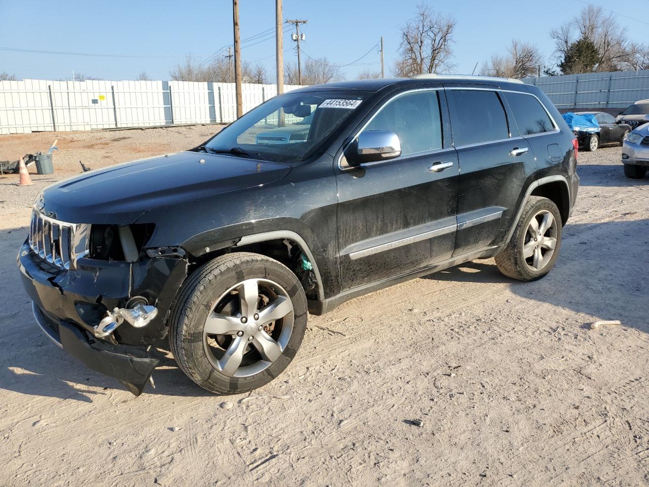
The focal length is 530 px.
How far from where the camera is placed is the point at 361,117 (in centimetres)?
383

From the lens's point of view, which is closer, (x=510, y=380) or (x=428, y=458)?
(x=428, y=458)

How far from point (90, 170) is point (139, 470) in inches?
102

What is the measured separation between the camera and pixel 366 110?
387 centimetres

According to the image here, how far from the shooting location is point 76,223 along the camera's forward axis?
3.06 meters

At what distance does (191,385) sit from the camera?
3471 millimetres

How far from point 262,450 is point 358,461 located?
51 cm

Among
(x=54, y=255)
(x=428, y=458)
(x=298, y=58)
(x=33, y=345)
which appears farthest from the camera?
(x=298, y=58)

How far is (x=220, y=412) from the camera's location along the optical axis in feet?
10.4

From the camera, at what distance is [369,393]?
3.33m

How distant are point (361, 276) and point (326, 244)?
17.2 inches

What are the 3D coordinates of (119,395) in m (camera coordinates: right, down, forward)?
(-1.30, 0.96, 3.37)

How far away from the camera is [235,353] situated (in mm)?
3211

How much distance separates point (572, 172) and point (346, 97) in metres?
2.71

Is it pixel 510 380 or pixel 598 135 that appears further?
pixel 598 135

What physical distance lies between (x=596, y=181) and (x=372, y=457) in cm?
1100

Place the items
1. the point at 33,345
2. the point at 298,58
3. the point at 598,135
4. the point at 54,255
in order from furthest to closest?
the point at 298,58, the point at 598,135, the point at 33,345, the point at 54,255

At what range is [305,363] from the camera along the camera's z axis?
3.73 m

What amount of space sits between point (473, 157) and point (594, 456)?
2.47 meters

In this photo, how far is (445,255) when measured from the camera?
4391 mm

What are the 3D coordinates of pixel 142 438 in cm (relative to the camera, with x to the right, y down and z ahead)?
(-100, 107, 293)

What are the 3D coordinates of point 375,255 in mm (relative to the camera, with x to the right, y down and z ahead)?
(368, 86, 3844)

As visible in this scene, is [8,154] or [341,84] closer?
[341,84]
